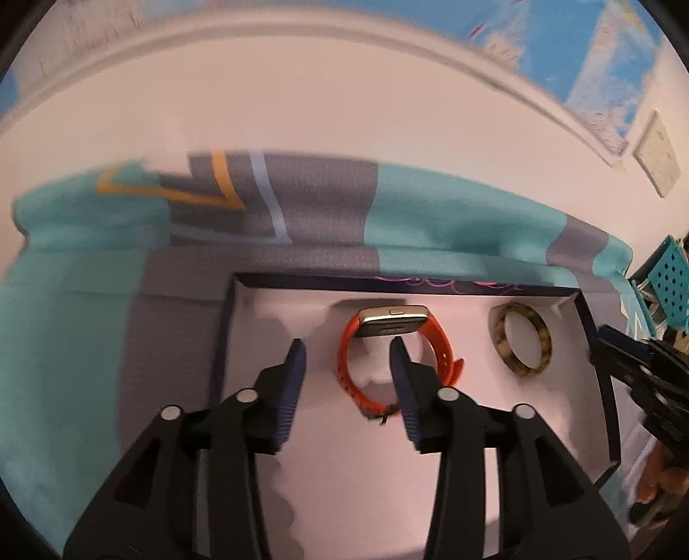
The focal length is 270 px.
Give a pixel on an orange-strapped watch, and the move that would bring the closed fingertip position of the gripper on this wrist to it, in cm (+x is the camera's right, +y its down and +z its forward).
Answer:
(346, 381), offset (0.0, 1.7, -0.5)

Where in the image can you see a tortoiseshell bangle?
(523, 345)

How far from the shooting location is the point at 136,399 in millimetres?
101

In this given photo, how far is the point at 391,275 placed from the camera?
150 millimetres

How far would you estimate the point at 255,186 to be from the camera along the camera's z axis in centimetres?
17.7

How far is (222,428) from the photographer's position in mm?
63

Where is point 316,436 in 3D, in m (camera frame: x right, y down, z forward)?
(-0.015, 0.081, 0.117)

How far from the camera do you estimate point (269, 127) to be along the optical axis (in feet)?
0.528

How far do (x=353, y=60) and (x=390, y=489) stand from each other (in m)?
0.251

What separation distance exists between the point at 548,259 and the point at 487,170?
0.598 ft

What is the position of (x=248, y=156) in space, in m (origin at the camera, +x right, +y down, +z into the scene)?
(-0.071, -0.087, 0.167)

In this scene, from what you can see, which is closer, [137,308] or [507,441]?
[507,441]

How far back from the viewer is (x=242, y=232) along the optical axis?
205mm

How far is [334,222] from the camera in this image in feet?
0.702

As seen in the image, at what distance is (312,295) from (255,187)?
94 mm

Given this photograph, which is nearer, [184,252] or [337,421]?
[337,421]

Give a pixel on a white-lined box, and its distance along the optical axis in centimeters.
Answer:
(405, 287), 15.1 centimeters

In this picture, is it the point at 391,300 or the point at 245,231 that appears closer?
the point at 391,300

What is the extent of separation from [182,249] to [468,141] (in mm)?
234

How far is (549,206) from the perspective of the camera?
234mm
